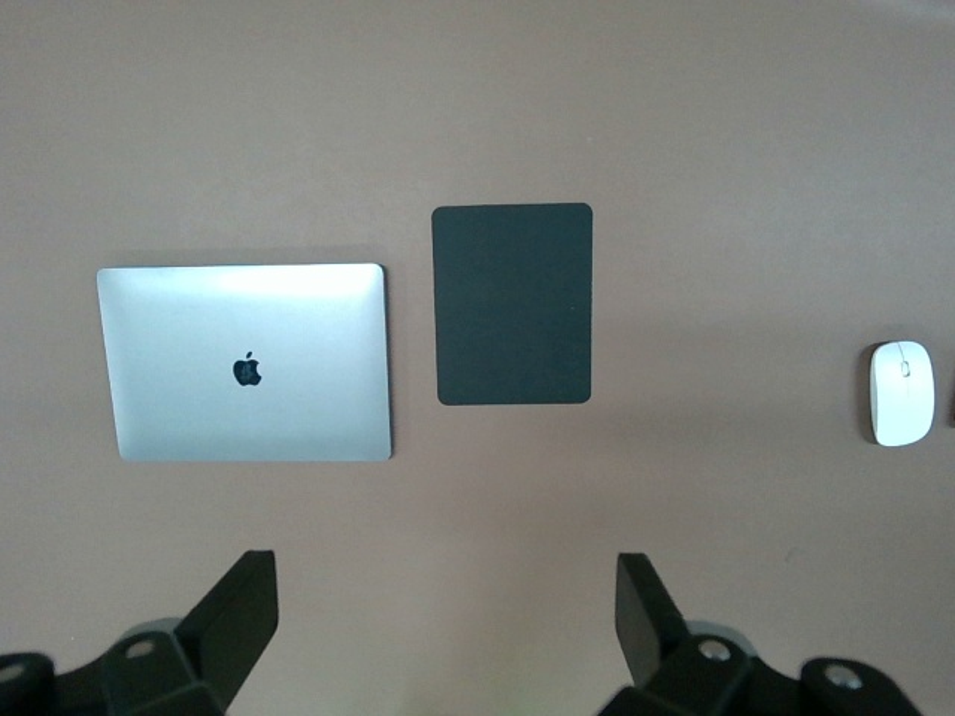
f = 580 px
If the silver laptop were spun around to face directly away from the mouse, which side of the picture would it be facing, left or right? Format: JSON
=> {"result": "left"}
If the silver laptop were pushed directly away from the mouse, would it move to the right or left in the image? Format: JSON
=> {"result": "left"}
